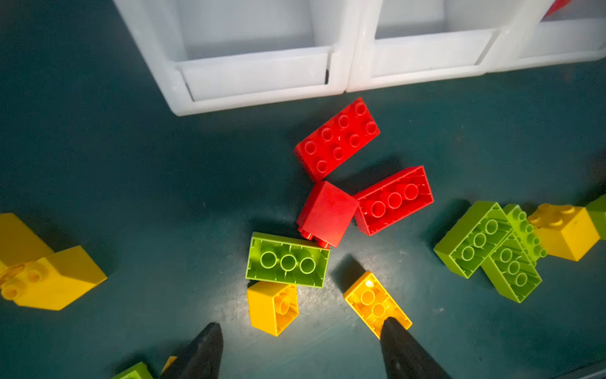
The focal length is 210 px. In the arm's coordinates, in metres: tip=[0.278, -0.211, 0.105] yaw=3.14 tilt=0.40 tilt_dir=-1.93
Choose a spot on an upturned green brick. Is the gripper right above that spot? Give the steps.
Upturned green brick: at (287, 261)
Spot straight below the gripper: (281, 265)
Gap right in the image ≈ 0.005 m
Gap up in the image ≈ 0.002 m
Image right, in the arm's axes = (cos(yaw), sin(yaw)) = (cos(3.14), sin(3.14)) = (-1.000, 0.002)
Image up, in the arm's axes = (-sin(yaw), cos(yaw)) = (-0.002, -1.000)
Move = gap right × image right + gap up × image up = 0.005 × (-1.000, 0.002) + 0.002 × (-0.002, -1.000) = (-0.005, -0.002) m
Target = tip + move = (0.278, -0.211) + (-0.005, -0.002) = (0.273, -0.213) m
Distance to move = √((-0.005)² + (-0.002)²) = 0.005 m
Lined up (within 0.02 m)? 0.005 < 0.02, so yes
